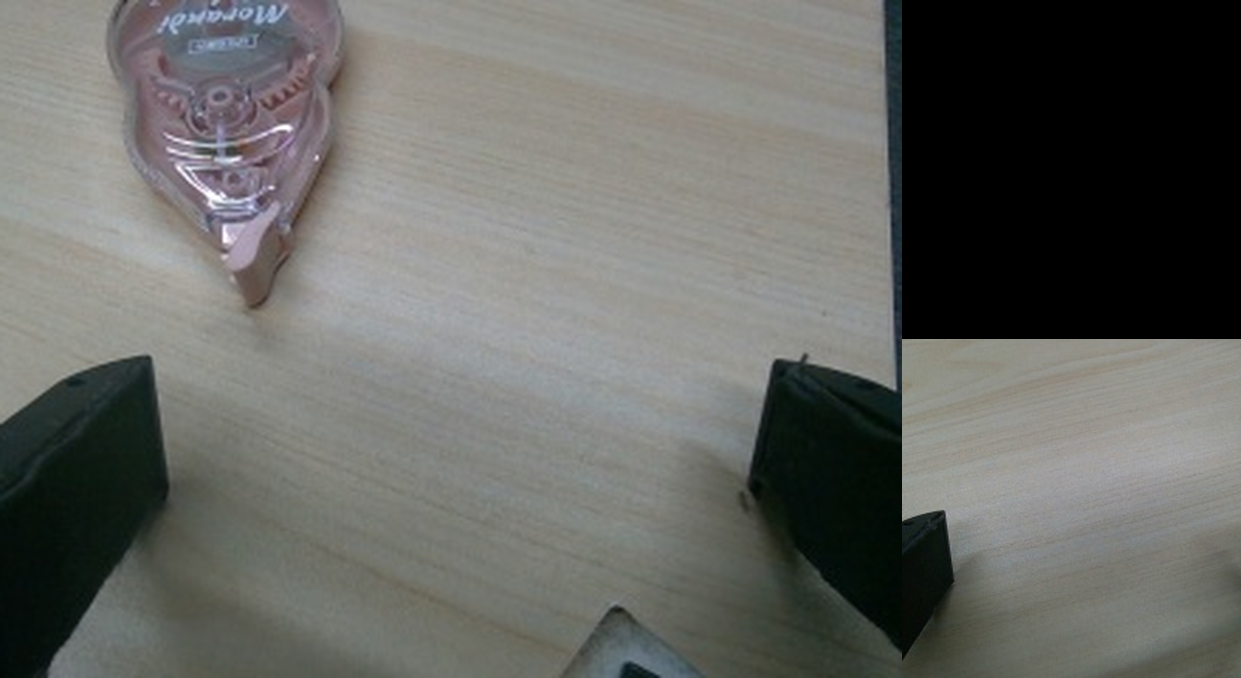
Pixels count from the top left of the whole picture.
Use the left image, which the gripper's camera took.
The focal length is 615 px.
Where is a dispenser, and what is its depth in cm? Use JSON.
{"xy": [226, 117], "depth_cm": 12.0}
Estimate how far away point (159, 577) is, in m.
0.094
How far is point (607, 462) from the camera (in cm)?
10.2
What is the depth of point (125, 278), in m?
0.117
